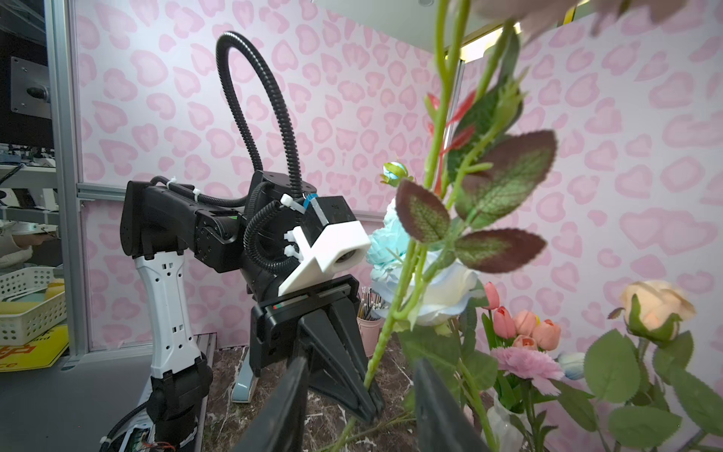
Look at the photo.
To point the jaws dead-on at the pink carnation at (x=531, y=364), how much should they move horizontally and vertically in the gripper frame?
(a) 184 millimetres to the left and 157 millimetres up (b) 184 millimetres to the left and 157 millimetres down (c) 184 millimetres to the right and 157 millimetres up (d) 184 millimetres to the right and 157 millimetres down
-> (d)
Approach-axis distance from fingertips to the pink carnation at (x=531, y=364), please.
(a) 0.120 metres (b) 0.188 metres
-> (a)
